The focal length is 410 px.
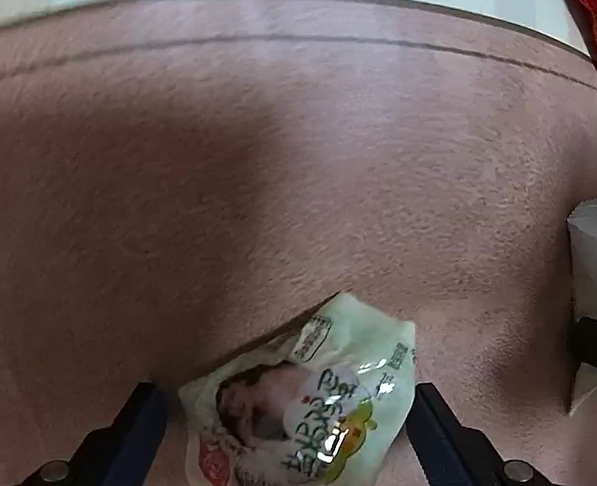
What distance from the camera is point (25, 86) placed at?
3.57 inches

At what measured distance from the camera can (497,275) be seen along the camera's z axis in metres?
0.132

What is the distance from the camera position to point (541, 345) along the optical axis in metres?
0.140

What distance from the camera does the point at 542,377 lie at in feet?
0.467

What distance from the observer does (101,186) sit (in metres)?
0.100

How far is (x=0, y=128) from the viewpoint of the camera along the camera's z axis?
0.090m

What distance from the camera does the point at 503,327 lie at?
0.443 ft

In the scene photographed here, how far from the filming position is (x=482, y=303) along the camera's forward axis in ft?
0.434

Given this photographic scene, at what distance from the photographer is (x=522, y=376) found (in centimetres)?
14.0
